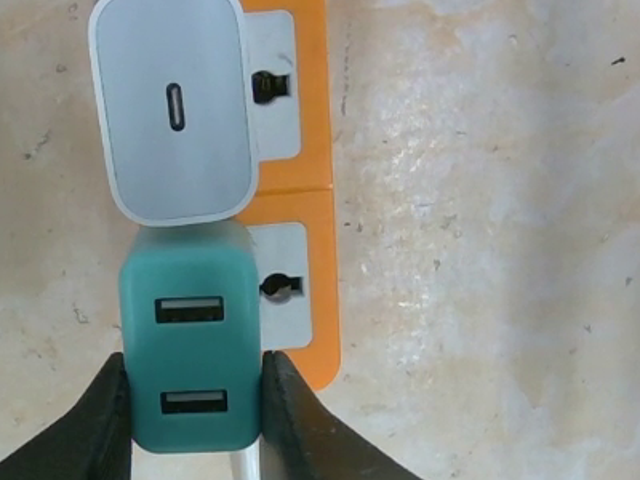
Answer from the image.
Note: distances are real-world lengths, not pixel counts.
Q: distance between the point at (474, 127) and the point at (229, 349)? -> 0.116 m
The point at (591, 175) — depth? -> 0.220 m
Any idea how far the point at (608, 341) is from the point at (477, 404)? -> 0.045 m
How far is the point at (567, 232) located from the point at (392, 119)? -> 0.065 m
